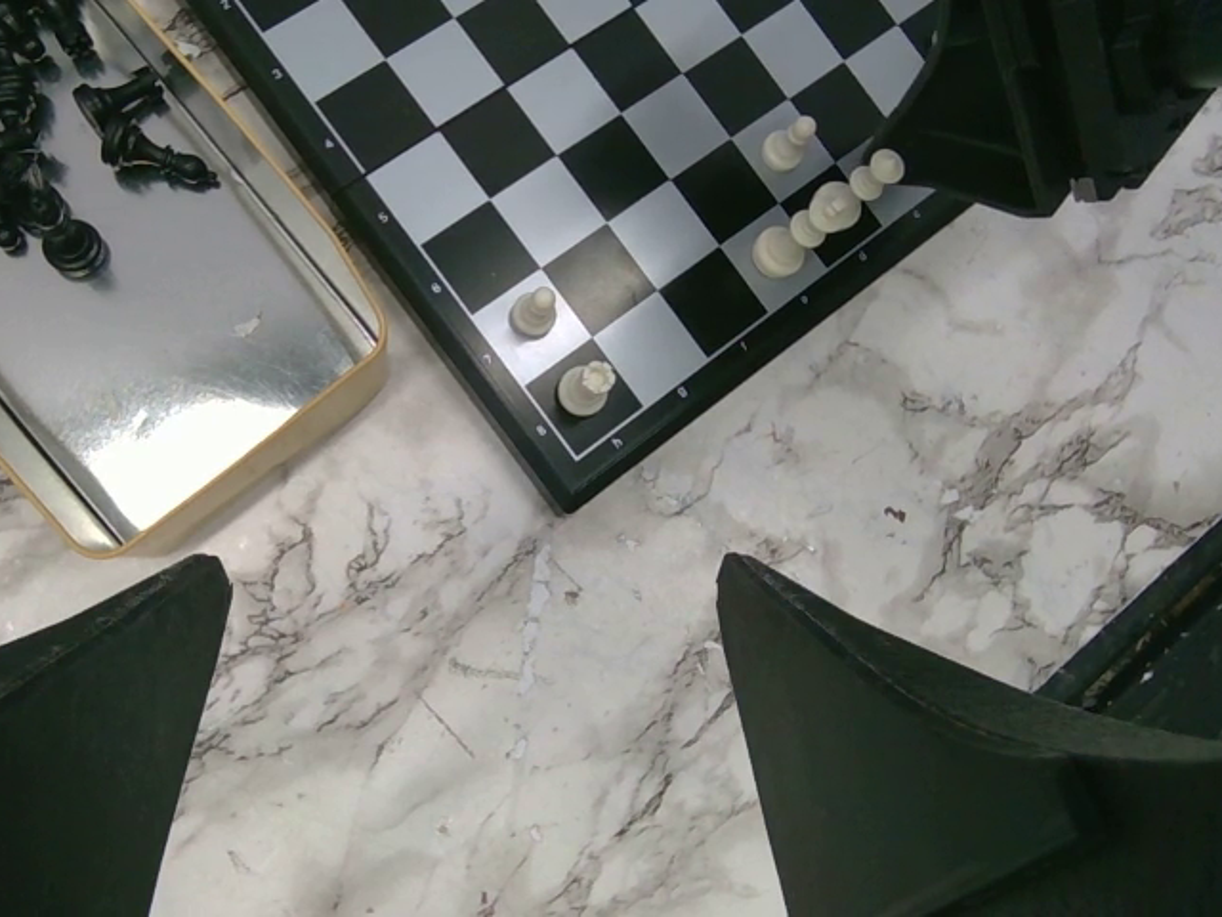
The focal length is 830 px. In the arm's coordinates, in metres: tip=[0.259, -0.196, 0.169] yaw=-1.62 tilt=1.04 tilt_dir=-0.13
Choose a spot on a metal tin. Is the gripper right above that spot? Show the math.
Metal tin: at (140, 383)
Spot straight below the gripper: (426, 591)
Error right in the picture ~ -0.102 m
Error up in the picture ~ 0.072 m
Picture right, in the arm's axes = (cos(yaw), sin(yaw)) = (cos(-1.62), sin(-1.62)) = (-0.049, -0.999)
Picture up, in the arm's axes = (-sin(yaw), cos(yaw)) = (0.999, -0.049)
Move = error right * picture right + error up * picture up = -0.102 * (-0.049, -0.999) + 0.072 * (0.999, -0.049) = (0.077, 0.098) m
Target = tip + move = (0.259, -0.196) + (0.077, 0.098) = (0.336, -0.098) m
Length of the move = sqrt(0.077**2 + 0.098**2) = 0.125 m
Lined up (within 0.02 m)? 0.125 >= 0.02, so no
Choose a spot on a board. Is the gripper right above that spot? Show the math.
Board: at (527, 134)
Spot straight below the gripper: (426, 591)
Error right in the picture ~ 0.035 m
Error up in the picture ~ 0.168 m
Picture right, in the arm's axes = (cos(yaw), sin(yaw)) = (cos(-1.62), sin(-1.62)) = (-0.049, -0.999)
Picture up, in the arm's axes = (-sin(yaw), cos(yaw)) = (0.999, -0.049)
Move = error right * picture right + error up * picture up = 0.035 * (-0.049, -0.999) + 0.168 * (0.999, -0.049) = (0.166, -0.043) m
Target = tip + move = (0.259, -0.196) + (0.166, -0.043) = (0.425, -0.239) m
Length of the move = sqrt(0.166**2 + (-0.043)**2) = 0.171 m
Lined up (within 0.02 m)? 0.171 >= 0.02, so no
